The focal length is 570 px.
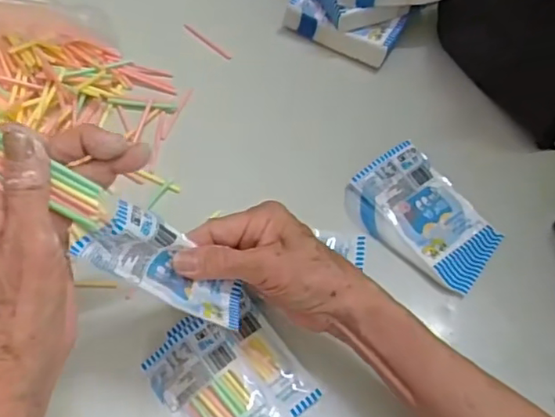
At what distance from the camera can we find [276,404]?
0.390 m

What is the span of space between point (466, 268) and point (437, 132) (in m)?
0.147

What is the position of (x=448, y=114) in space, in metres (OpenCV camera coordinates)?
(0.159, -0.088, 0.531)

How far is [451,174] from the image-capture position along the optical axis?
525 millimetres

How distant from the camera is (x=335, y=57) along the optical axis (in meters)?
0.555

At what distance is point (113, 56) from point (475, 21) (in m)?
0.326

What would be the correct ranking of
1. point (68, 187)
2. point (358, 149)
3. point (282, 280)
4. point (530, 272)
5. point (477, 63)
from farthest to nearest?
point (358, 149)
point (477, 63)
point (530, 272)
point (282, 280)
point (68, 187)

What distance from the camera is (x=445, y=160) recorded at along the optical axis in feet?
1.736

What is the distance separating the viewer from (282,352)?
1.341 feet

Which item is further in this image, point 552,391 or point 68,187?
point 552,391

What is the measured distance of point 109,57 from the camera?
52.5 cm

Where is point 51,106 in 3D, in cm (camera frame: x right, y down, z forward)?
(-19.4, -8.8, 49.0)

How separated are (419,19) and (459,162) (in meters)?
0.156

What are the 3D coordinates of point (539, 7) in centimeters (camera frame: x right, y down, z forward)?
(20.4, -15.6, 44.5)

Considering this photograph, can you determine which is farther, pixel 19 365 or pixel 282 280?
pixel 282 280

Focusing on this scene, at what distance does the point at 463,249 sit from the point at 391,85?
7.02 inches

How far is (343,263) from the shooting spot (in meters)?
0.352

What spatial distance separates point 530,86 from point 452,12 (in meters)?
0.098

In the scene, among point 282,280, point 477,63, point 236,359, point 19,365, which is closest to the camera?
point 19,365

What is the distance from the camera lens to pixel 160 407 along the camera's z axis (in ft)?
1.302

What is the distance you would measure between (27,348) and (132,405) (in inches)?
5.81

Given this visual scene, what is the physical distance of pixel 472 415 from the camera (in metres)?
0.323

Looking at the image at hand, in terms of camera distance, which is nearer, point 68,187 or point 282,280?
point 68,187
